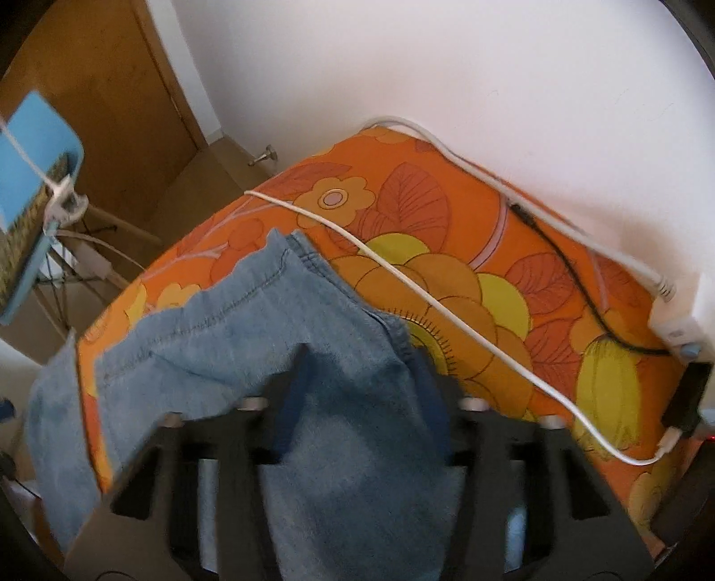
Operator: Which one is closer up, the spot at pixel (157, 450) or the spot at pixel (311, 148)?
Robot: the spot at pixel (157, 450)
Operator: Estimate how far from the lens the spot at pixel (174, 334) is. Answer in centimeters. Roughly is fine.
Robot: roughly 15cm
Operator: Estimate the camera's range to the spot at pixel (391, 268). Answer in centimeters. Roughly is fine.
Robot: roughly 16cm
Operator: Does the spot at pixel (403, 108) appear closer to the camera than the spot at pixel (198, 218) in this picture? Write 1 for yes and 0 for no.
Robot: 1
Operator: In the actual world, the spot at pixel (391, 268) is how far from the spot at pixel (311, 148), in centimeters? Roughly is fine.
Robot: roughly 39cm
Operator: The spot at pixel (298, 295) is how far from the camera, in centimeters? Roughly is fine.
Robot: roughly 15cm
